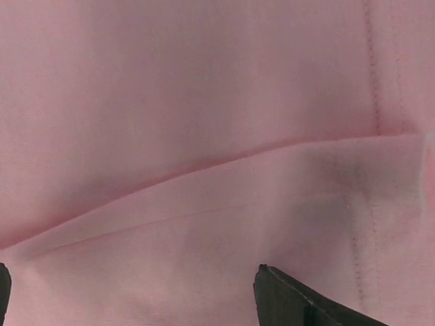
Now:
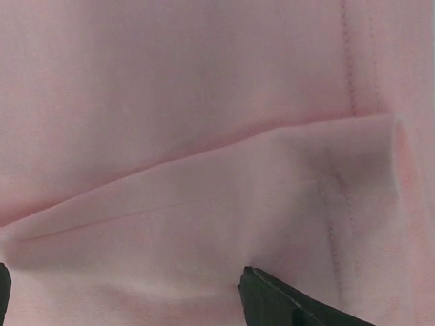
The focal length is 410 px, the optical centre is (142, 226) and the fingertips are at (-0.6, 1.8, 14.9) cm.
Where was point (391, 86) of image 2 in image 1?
[417, 107]
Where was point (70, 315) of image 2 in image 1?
[94, 324]
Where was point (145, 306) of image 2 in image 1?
[167, 315]
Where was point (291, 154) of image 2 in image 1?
[316, 168]
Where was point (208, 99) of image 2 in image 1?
[228, 115]
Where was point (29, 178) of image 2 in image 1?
[52, 192]
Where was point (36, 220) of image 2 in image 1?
[59, 231]
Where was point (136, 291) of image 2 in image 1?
[159, 300]
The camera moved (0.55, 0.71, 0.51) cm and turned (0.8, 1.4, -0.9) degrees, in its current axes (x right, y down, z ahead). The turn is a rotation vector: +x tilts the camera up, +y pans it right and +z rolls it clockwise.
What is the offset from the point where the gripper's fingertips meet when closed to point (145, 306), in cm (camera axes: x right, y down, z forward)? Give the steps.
Same point in image 1: (167, 315)
Lens distortion: small
Without the rotation = (167, 315) rotated by (-0.8, -1.4, 0.9) degrees = (156, 321)
Parallax in y = 321 − 306 = 15 px
Pixels from centre = 321 − 226 = 95 px
Depth = (focal length × move down − pixels from centre × move ahead) / parallax = (410 × 0.71 − 95 × 0.51) / 15 = (291.1 − 48.45) / 15 = 242.65 / 15 = 16.2 cm
Right of the camera = (x − centre x) × depth / focal length = (145 − 142) × 16.2 / 410 = 0.1 cm
Down from the camera = (y − centre y) × depth / focal length = (306 − 226) × 16.2 / 410 = 3.2 cm
Offset = (right, down, depth) − fingertips = (0.1, 3.2, 16.2) − (-0.6, 1.8, 14.9) = (0.7, 1.4, 1.3) cm
Would closing now pinch that exact spot? maybe
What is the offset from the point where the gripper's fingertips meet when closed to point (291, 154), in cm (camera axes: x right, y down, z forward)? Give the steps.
Same point in image 1: (316, 168)
Lens distortion: small
Without the rotation = (316, 168) rotated by (-0.8, -1.4, 0.9) degrees = (305, 177)
Parallax in y = 177 − 154 = 23 px
Pixels from centre = 177 − 226 = -49 px
Depth = (focal length × move down − pixels from centre × move ahead) / parallax = (410 × 0.71 − (-49) × 0.51) / 23 = (291.1 − (-24.99)) / 23 = 316.09 / 23 = 13.7 cm
Right of the camera = (x − centre x) × depth / focal length = (291 − 142) × 13.7 / 410 = 5.0 cm
Down from the camera = (y − centre y) × depth / focal length = (154 − 226) × 13.7 / 410 = -2.4 cm
Offset = (right, down, depth) − fingertips = (5.0, -2.4, 13.7) − (-0.6, 1.8, 14.9) = (5.6, -4.2, -1.2) cm
Would closing now pinch that exact spot? no
